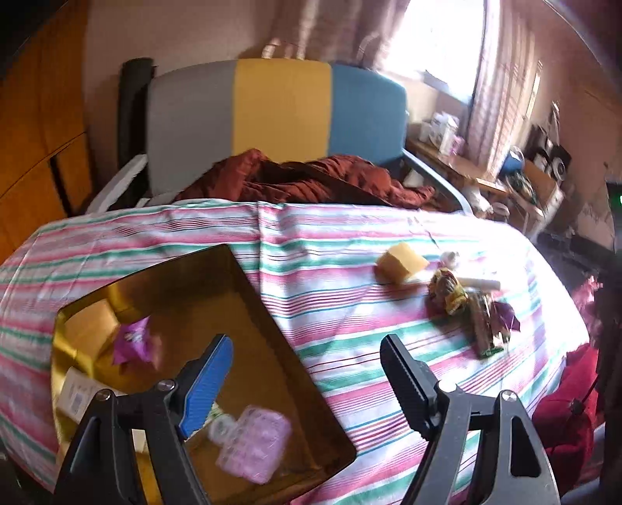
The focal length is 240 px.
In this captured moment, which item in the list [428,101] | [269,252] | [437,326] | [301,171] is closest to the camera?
[437,326]

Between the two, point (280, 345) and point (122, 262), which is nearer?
point (280, 345)

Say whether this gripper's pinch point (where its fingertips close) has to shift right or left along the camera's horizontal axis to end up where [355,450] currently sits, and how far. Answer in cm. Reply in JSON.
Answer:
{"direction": "right", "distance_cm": 3.8}

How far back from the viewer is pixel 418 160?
3.019 ft

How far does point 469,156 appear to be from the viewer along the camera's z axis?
119.6 cm

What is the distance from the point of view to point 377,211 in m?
0.49

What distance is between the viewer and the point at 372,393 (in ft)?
0.74

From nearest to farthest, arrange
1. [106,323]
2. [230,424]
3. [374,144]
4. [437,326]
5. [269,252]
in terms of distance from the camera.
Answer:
[230,424] < [106,323] < [437,326] < [269,252] < [374,144]

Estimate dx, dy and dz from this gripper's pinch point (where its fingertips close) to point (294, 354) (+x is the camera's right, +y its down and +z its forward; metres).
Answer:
(-0.010, 0.038, 0.069)

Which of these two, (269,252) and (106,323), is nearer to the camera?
(106,323)

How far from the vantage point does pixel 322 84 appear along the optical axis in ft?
2.40

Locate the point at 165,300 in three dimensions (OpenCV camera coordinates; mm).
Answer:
(-188, 39, 280)

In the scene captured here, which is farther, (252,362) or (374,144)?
(374,144)

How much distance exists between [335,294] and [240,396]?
0.583ft

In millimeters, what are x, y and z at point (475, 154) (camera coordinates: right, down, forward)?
(1131, -781, 1150)

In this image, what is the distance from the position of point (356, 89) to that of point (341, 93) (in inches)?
2.93

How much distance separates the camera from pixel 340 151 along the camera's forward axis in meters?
0.90

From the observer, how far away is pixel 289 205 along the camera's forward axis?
1.543 ft

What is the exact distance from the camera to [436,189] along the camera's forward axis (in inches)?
31.20

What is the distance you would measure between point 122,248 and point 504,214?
1524 millimetres

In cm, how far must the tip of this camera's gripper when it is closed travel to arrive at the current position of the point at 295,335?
15.4

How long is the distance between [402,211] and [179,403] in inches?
22.22

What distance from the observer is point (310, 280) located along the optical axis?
1.089ft

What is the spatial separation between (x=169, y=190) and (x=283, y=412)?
38.47 inches

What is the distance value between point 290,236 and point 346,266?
10.7 centimetres

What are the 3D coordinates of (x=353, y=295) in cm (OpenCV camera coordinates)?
(6.5, 3.3, 32.0)

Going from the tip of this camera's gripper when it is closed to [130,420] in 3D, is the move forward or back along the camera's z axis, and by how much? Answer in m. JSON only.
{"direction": "back", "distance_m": 0.076}
